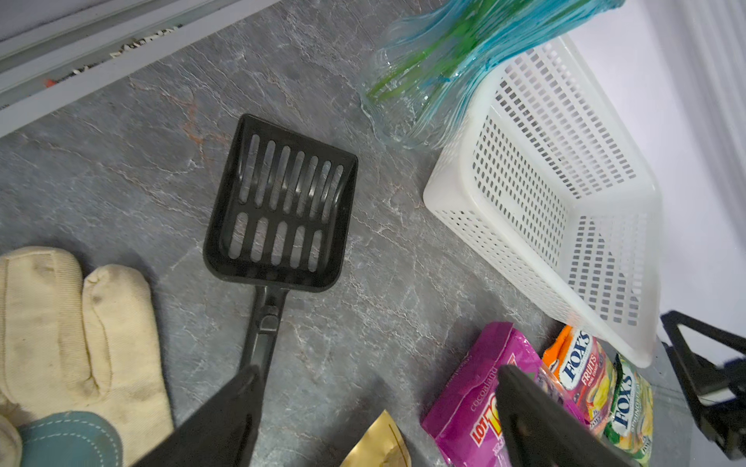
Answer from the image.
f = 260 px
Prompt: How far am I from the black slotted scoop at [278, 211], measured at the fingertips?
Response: 17 cm

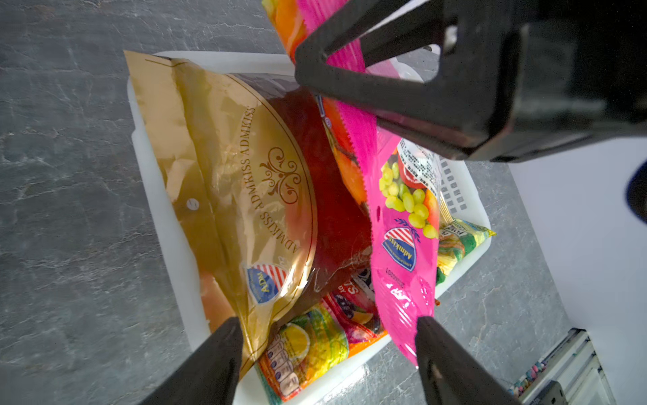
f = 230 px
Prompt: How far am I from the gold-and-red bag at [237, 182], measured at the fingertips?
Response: 11 cm

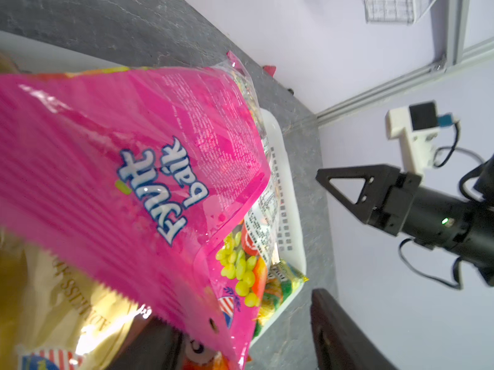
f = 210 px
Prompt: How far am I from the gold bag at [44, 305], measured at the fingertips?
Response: 11 cm

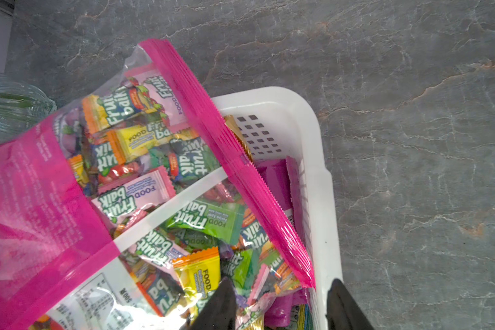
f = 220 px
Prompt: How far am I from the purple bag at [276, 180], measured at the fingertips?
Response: 10 cm

